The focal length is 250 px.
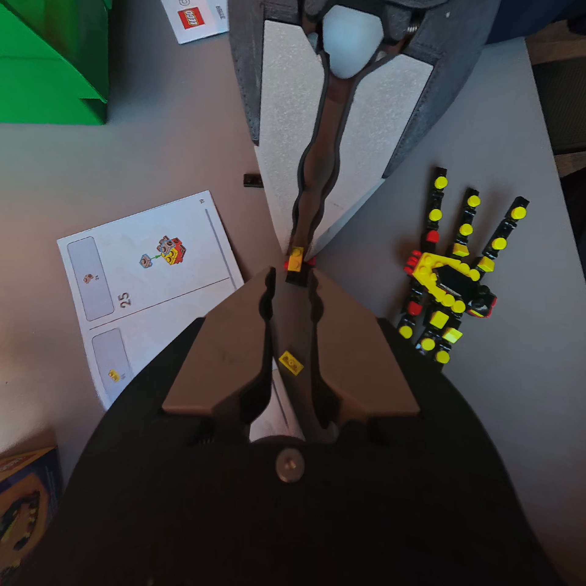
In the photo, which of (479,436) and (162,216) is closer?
(479,436)

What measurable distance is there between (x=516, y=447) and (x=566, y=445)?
0.128 feet

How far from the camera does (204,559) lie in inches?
1.53

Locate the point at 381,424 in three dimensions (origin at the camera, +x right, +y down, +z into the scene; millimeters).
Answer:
(22, 33, 61)

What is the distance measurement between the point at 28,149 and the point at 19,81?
49mm

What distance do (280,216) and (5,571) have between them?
210mm

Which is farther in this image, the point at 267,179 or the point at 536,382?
the point at 536,382

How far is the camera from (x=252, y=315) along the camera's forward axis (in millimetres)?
95

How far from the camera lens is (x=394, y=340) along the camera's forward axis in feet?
0.28

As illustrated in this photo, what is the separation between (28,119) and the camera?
6.25 inches

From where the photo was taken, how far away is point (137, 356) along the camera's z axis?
15.3 centimetres

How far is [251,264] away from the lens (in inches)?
6.74

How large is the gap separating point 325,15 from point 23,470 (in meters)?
0.26

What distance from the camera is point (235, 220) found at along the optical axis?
0.566ft

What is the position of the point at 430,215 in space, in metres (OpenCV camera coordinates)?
(0.098, -0.055, 0.175)

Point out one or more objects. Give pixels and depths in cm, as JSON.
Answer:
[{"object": "loose yellow plate", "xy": [291, 363], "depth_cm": 16.5}, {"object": "green box", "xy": [47, 63], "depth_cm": 12.0}, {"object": "assembly", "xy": [295, 265], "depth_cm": 15.6}]

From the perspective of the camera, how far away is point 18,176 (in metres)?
0.16
